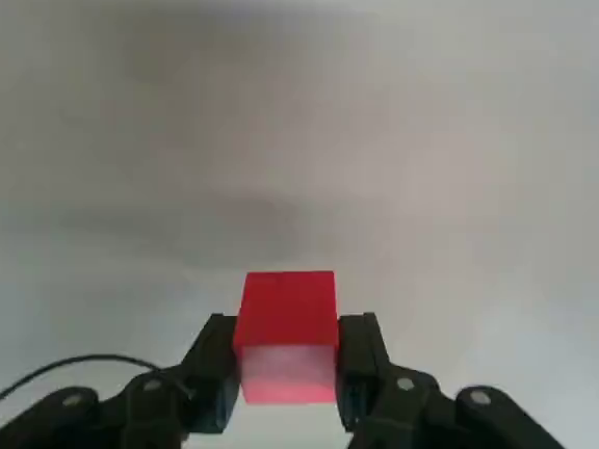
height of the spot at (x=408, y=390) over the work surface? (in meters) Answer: 0.135 meters.
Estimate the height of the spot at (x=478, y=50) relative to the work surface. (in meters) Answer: 0.000 meters.
